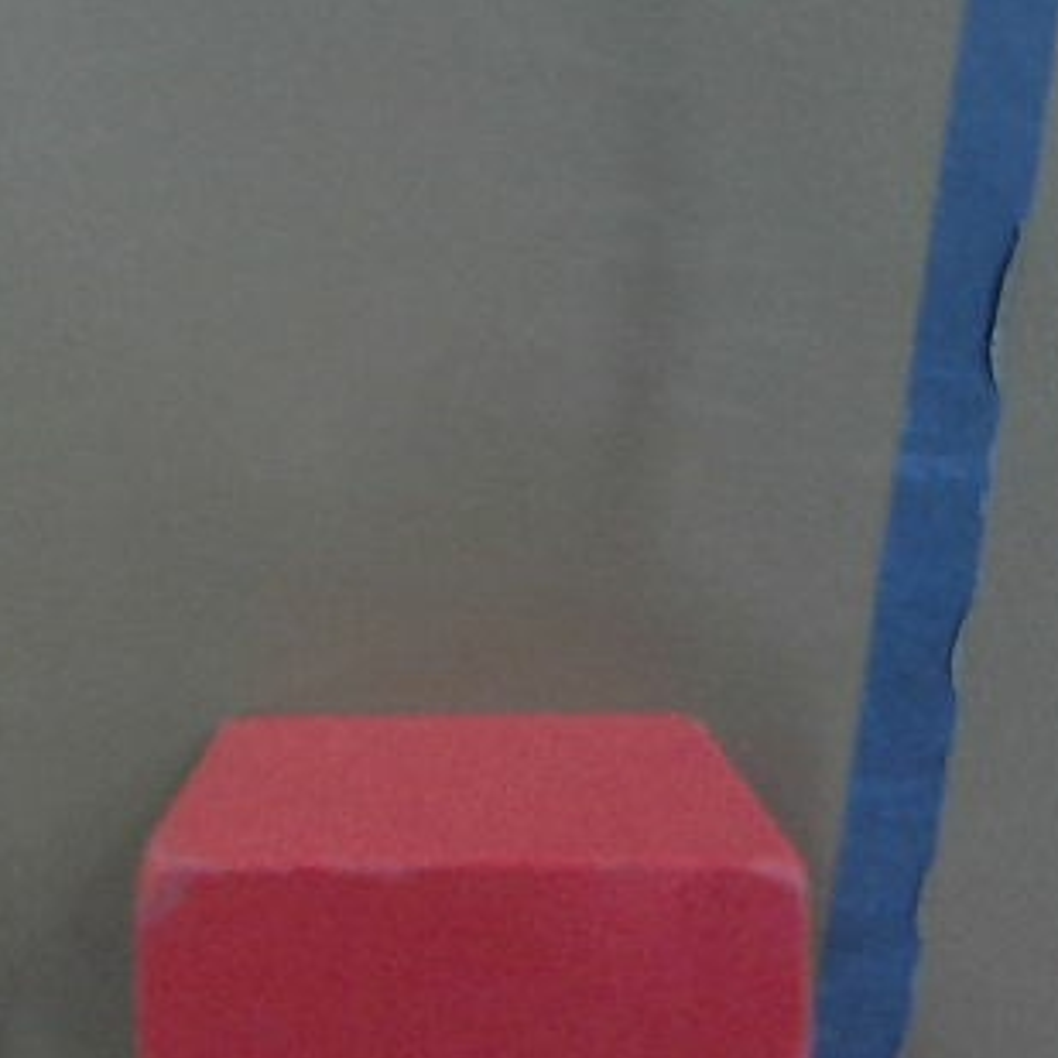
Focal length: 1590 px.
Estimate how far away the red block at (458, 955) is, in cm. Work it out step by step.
Physical span ≈ 4.8 cm
Edge pixels: (142, 955), (806, 955)
Span in the image = 806 − 142 = 664 px
Depth = focal length × physical span ÷ span in the image = 1590 × 4.8 ÷ 664 = 11.5 cm
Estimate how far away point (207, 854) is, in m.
0.116
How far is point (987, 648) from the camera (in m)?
0.165
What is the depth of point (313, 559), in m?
0.166
